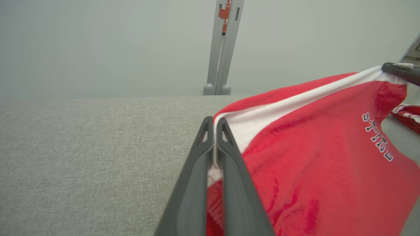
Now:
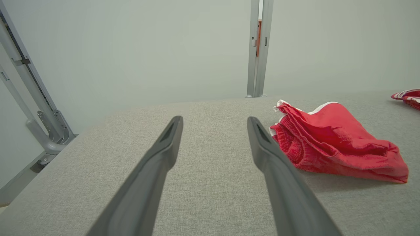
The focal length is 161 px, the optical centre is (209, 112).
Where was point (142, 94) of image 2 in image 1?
[47, 73]
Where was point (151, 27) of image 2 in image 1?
out of view
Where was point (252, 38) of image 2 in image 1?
[219, 5]
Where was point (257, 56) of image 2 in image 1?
[224, 33]
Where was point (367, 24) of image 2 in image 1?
[346, 13]
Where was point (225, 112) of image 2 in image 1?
[174, 133]
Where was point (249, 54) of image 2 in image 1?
[213, 29]
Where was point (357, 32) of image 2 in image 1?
[335, 22]
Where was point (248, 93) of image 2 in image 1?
[208, 81]
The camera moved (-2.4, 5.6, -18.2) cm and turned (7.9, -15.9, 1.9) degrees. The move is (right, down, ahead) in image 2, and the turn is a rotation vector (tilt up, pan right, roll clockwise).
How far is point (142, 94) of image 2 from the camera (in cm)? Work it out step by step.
In image 1: (47, 73)
Lens distortion: too large to triangulate
Depth by eye ≈ 77.7 cm
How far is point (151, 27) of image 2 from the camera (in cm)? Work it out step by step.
In image 1: out of view, so can't triangulate
Depth by eye ≈ 63.5 cm
